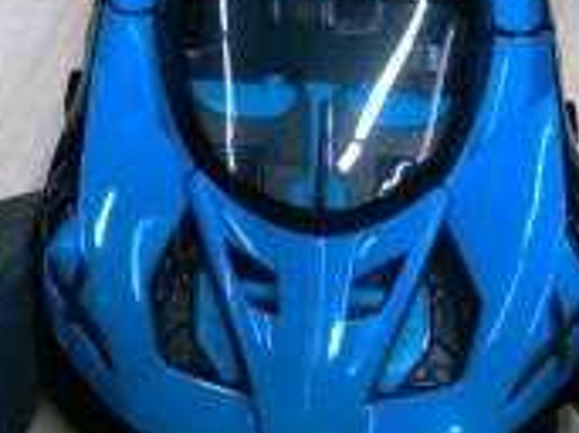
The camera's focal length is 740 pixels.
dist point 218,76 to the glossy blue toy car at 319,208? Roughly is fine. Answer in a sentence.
It comes to 2 cm.

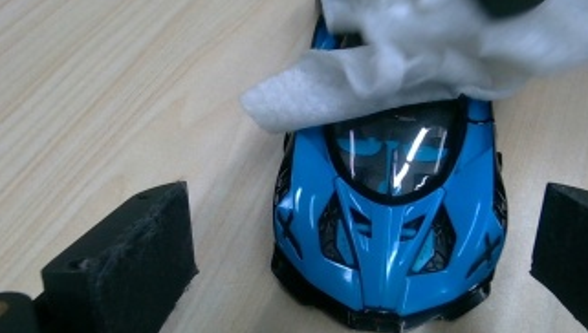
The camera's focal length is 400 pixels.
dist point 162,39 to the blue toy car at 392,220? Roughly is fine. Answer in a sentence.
It comes to 14 cm.

